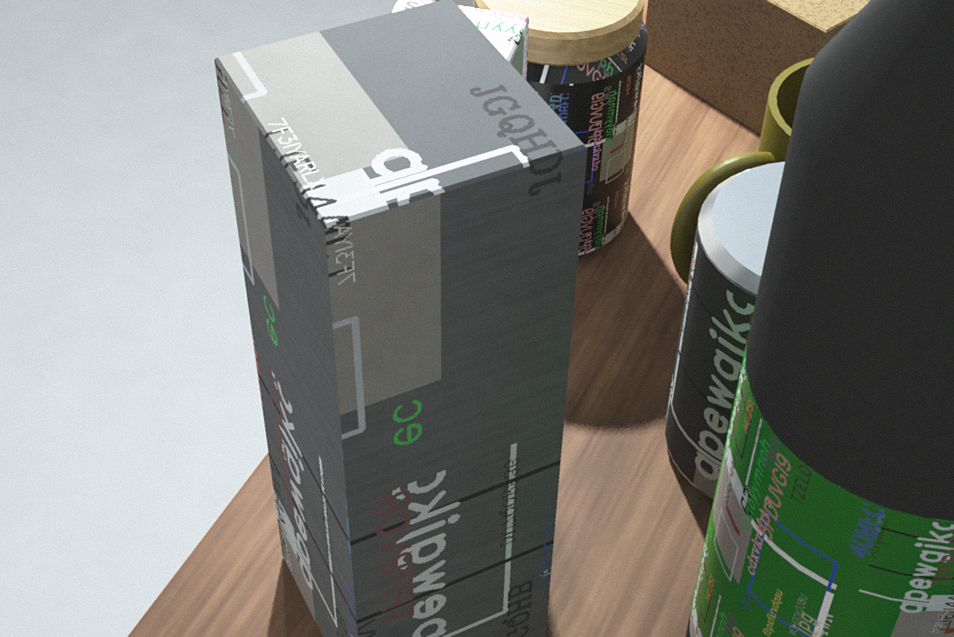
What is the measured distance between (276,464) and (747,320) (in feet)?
0.513

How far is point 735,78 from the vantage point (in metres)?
0.669

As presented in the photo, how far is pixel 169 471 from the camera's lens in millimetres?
1455

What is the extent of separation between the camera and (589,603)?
0.482 m

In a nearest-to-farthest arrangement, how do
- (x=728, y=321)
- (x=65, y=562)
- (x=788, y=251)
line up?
(x=788, y=251)
(x=728, y=321)
(x=65, y=562)

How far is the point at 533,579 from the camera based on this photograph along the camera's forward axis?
43.9 centimetres

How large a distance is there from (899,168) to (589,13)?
284mm

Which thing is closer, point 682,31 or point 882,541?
point 882,541

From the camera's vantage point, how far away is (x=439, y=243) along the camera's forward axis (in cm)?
32.3

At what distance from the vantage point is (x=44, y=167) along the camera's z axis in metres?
1.812

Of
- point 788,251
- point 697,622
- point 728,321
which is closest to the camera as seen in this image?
point 788,251

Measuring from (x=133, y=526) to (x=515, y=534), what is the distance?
1057 mm

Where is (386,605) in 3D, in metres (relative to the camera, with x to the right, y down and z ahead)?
(-0.026, 0.084, 0.410)

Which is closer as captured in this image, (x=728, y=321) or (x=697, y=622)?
(x=697, y=622)

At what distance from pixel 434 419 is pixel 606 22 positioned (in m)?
0.225

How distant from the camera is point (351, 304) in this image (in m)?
0.323

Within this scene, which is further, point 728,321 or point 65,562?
point 65,562

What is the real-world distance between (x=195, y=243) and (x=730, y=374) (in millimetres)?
1319

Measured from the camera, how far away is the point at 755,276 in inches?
17.29

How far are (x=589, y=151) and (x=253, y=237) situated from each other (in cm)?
22.0

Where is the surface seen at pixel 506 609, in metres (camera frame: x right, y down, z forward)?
(0.009, 0.092, 0.443)

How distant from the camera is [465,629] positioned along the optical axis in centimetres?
44.0

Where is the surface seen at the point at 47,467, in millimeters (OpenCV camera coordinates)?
(-445, 154, 1456)
